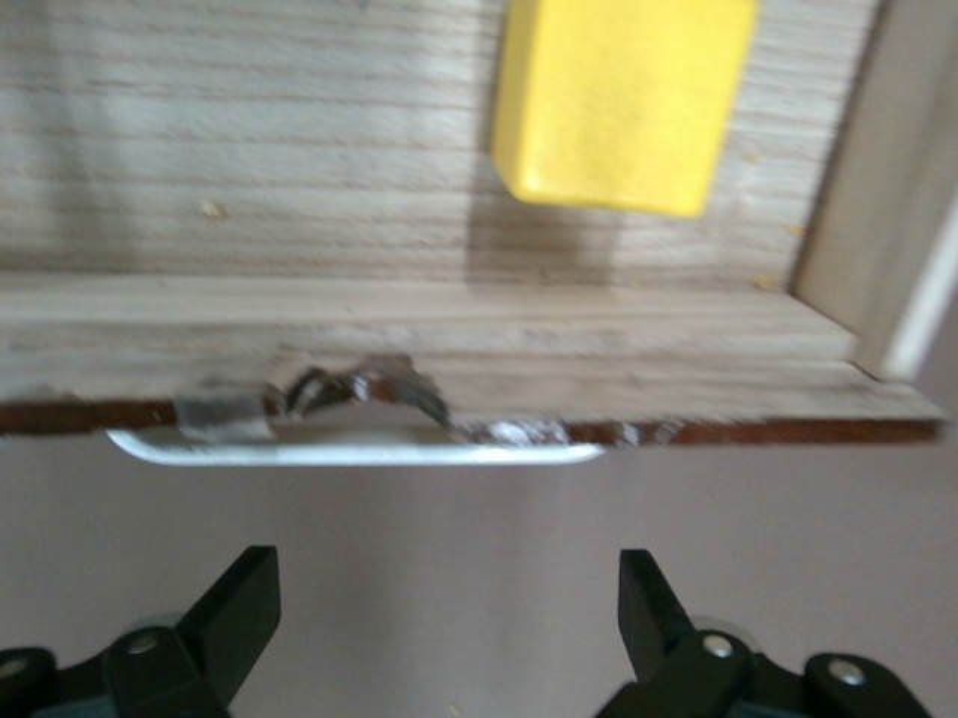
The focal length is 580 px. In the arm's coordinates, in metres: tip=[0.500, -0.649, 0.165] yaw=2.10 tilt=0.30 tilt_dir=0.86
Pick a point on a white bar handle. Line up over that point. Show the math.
White bar handle: at (352, 445)
Going straight down, the gripper lands at: (438, 445)
Gap right in the picture ≈ -0.026 m
Gap up in the picture ≈ 0.030 m
Picture right, in the arm's axes = (cos(yaw), sin(yaw)) = (cos(2.10), sin(2.10)) = (-0.505, 0.863)
Picture up, in the arm's axes = (-sin(yaw), cos(yaw)) = (-0.863, -0.505)
Move = gap right × picture right + gap up × picture up = -0.026 × (-0.505, 0.863) + 0.030 × (-0.863, -0.505) = (-0.013, -0.038) m
New position = tip + move = (0.500, -0.649) + (-0.013, -0.038) = (0.487, -0.687) m
Length of the move = √((-0.013)² + (-0.038)²) = 0.040 m
Lined up before moving (within 0.02 m)? 0.040 ≥ 0.02, so no
